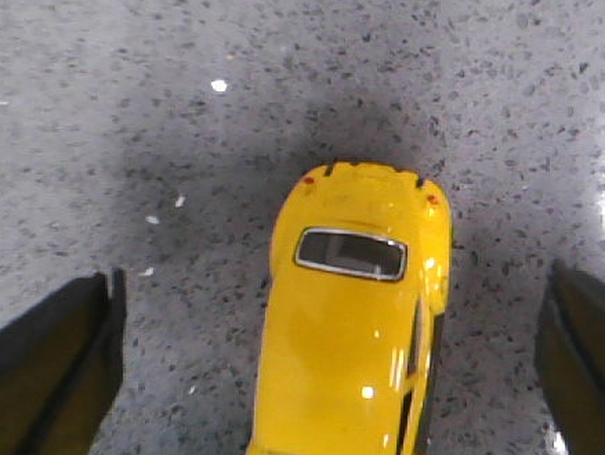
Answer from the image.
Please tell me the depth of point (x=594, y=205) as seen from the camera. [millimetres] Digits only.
173
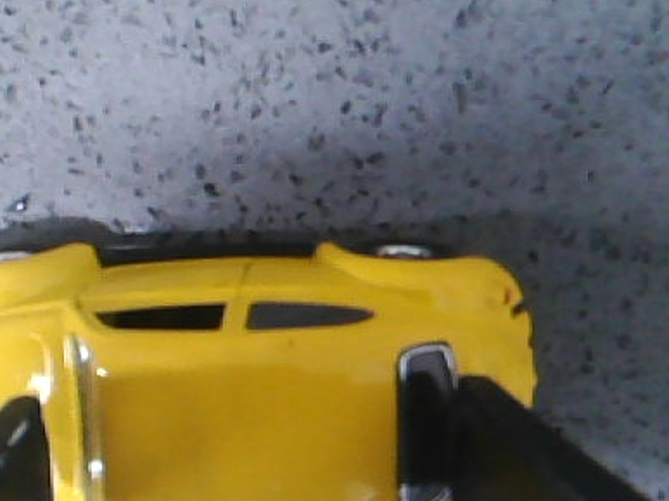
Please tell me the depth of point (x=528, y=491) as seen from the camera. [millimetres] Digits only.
92
